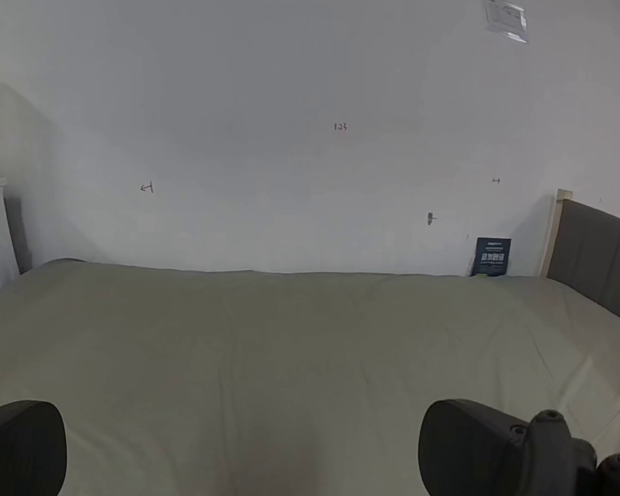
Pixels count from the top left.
Give me the depth of point 326,447. Round it. 15 in.
Please report the distance between the lens and point 112,259. Round it. 40 in.
So how far is point 136,347 from point 112,259? Round it. 25 in.
State how much farther from the camera point 370,44 is than point 136,347. Round it. 13 in.
Point 493,80 — depth? Round it. 36 in.
How far away does point 191,5 sit from the point where this was shot? Round it. 30 in.
Length of the straight line joining point 191,5 and point 402,73? Round it. 28 in.
